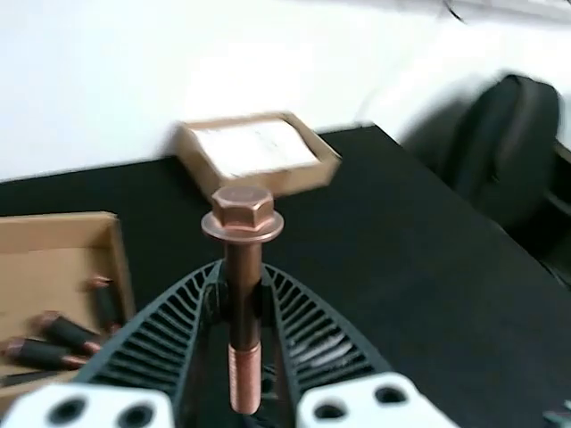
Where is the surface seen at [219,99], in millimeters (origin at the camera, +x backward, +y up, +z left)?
(-606, 169, 101)

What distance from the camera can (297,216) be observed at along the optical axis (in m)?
0.592

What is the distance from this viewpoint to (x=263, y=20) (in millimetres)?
565

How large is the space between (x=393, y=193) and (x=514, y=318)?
0.858 feet

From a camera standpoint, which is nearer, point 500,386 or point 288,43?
point 500,386

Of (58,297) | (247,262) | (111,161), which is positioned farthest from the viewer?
(111,161)

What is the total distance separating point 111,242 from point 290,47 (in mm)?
381

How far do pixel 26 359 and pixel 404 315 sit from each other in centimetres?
39.7

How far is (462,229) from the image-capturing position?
647 millimetres

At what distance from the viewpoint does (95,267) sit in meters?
0.455

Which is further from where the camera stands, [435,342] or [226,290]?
[435,342]

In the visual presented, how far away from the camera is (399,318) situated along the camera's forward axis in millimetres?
484

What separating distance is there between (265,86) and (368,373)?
0.598 metres

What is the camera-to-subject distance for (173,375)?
0.085m

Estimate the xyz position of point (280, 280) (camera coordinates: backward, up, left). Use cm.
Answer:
(-12.2, -2.1, 0.2)

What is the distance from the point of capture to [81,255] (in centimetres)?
46.4

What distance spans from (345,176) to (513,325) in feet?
1.104

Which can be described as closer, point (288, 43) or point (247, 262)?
point (247, 262)

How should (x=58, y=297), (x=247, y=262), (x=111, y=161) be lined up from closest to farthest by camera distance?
(x=247, y=262)
(x=58, y=297)
(x=111, y=161)

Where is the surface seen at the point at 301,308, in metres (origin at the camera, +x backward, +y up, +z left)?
(-0.105, -0.025, -0.004)

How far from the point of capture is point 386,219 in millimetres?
628

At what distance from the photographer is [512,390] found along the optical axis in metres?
0.443

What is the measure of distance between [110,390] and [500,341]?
523mm
